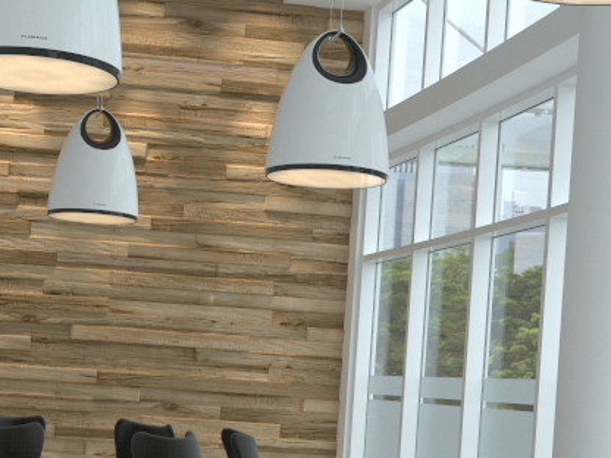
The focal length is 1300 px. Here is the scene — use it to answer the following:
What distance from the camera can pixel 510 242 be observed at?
12.1 meters

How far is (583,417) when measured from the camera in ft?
27.6

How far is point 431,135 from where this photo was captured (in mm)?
13878

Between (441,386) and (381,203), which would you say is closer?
(441,386)

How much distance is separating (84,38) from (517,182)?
651 cm

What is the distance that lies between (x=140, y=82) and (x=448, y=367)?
516 centimetres

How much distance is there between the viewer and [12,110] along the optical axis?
15.2 m

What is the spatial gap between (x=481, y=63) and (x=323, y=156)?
3236mm

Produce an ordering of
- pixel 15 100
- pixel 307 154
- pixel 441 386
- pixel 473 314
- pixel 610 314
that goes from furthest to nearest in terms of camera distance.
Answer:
pixel 15 100 → pixel 441 386 → pixel 473 314 → pixel 307 154 → pixel 610 314

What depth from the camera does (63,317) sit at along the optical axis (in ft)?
49.4

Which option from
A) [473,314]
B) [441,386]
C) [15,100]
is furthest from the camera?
[15,100]

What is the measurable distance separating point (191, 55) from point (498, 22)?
168 inches

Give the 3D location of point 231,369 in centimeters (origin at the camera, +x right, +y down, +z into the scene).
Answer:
(-87, 166, 1538)

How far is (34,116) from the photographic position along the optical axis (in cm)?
1527

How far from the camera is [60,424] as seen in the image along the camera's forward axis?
14920 millimetres

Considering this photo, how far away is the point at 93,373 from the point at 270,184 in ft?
10.1

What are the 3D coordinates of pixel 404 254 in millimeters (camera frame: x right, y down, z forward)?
(1071, 291, 14449)

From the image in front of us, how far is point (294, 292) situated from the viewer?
51.2 feet

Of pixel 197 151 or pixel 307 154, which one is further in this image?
pixel 197 151

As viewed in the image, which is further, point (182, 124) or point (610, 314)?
point (182, 124)

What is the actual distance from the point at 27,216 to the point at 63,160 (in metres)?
3.10

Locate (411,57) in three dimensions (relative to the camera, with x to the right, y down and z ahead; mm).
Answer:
(1171, -1893, 15134)

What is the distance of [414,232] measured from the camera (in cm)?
1405
